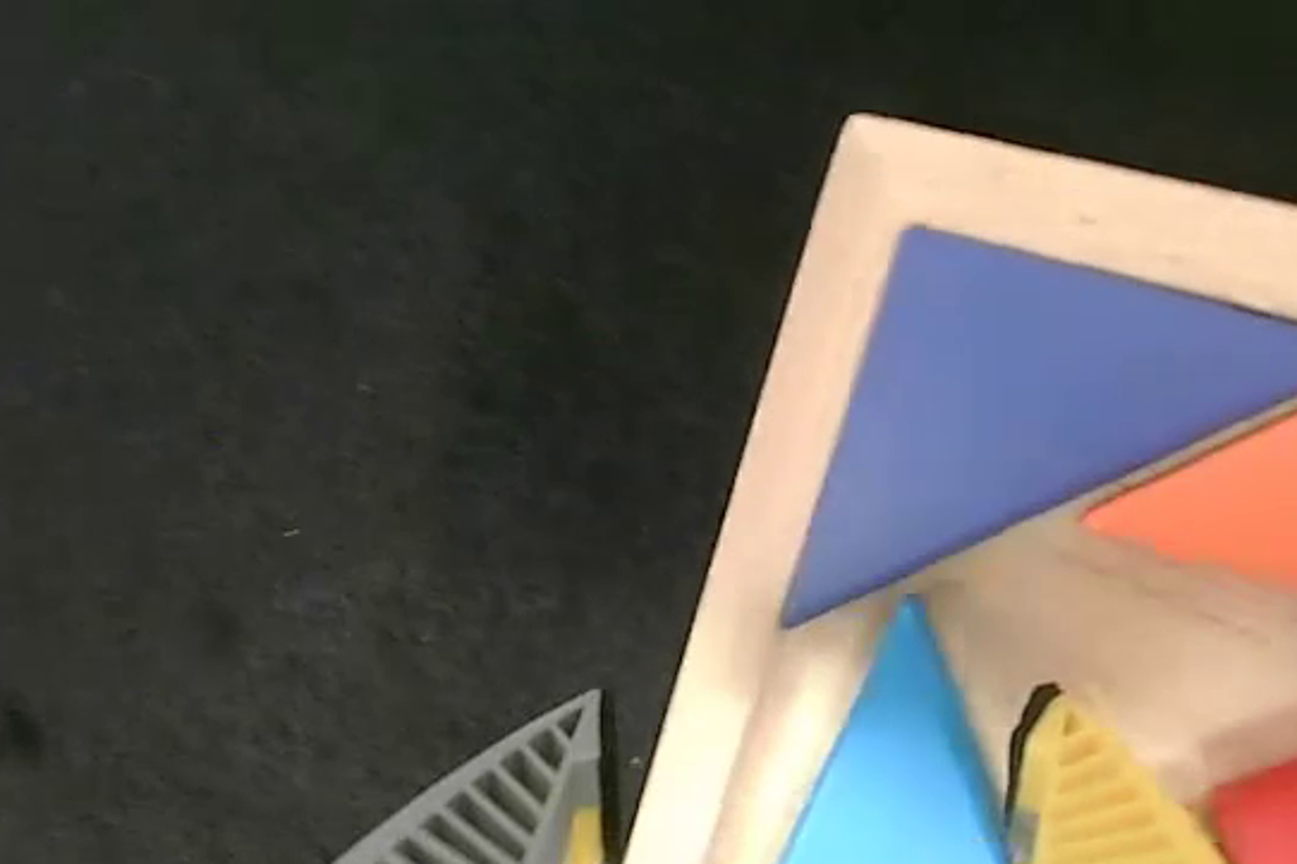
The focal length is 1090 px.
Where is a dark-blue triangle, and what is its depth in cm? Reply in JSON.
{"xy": [1008, 396], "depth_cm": 11.7}
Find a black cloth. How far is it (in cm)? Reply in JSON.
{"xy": [221, 360], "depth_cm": 16.0}
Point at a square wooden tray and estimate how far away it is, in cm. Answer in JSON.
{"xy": [774, 503], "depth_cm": 13.0}
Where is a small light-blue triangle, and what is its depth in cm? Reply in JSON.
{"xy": [888, 793], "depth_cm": 12.7}
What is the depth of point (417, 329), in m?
0.147
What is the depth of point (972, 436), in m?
0.119
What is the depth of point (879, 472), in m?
0.124
